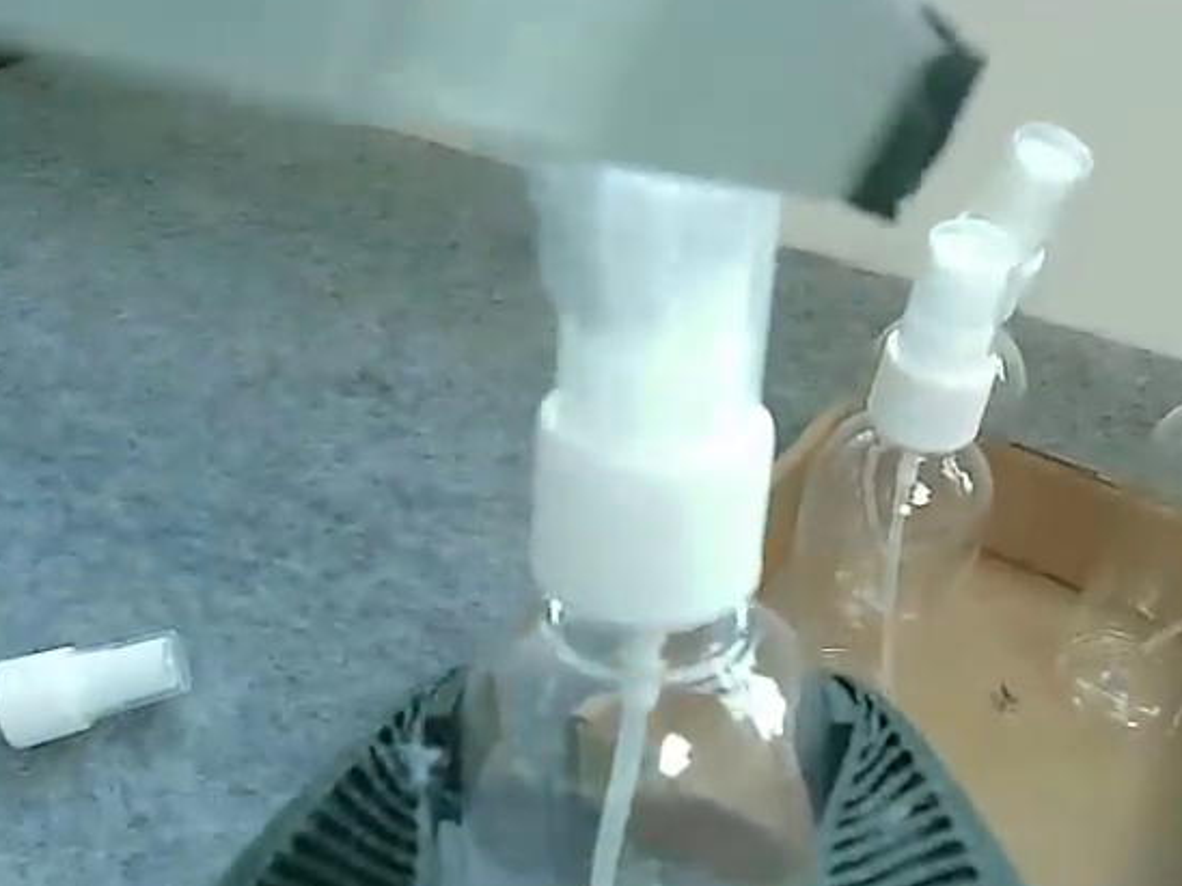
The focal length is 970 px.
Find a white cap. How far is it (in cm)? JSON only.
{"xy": [935, 376], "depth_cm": 18.6}
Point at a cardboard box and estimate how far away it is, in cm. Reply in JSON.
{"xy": [1174, 859], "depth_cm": 24.4}
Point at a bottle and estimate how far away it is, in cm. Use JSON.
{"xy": [1174, 606], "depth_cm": 28.7}
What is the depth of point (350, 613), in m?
0.29
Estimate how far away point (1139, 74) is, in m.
0.37
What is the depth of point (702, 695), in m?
0.10
